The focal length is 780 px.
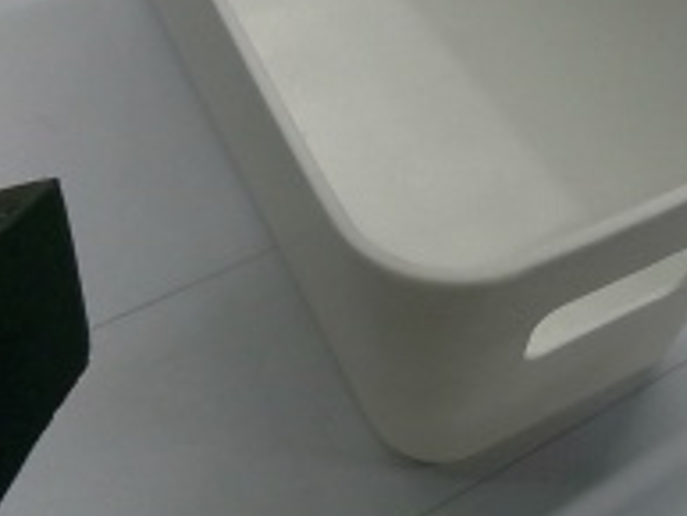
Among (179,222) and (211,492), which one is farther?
(179,222)

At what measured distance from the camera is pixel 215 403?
21.2 cm

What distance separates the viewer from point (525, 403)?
17.0 centimetres

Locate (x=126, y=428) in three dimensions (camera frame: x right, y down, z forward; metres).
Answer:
(-0.057, 0.046, 0.210)

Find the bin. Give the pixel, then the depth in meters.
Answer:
[493, 169], 0.248 meters

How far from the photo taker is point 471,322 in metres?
0.124

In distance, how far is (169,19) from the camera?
27.9cm

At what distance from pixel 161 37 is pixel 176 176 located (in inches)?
2.87

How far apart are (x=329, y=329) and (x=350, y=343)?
27mm

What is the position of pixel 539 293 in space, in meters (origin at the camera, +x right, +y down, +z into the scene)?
(0.032, 0.006, 0.123)

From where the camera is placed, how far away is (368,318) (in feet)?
0.457

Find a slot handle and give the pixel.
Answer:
(617, 304)

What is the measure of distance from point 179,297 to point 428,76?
11.8 centimetres

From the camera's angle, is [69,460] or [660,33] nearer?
[660,33]

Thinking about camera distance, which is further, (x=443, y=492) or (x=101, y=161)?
(x=101, y=161)

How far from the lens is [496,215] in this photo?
0.237 meters

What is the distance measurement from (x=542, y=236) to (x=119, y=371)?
129 mm

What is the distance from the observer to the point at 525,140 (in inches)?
9.74

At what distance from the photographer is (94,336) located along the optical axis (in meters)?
0.228
